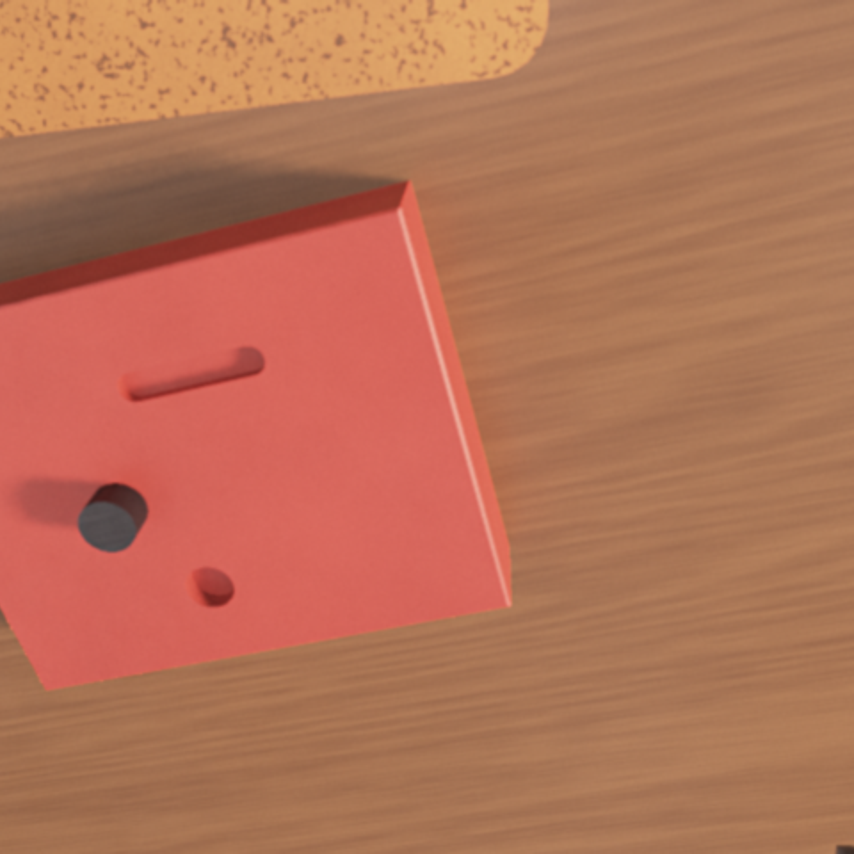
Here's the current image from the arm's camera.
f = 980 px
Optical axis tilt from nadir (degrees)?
26°
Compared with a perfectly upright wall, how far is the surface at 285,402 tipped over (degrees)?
90°
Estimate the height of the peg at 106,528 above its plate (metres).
0.008 m
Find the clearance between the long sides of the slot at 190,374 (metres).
0.006 m
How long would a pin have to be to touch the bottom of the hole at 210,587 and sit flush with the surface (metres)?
0.005 m
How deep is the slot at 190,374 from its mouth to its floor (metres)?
0.003 m
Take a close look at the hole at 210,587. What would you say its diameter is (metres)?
0.010 m
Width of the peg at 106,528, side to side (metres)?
0.011 m
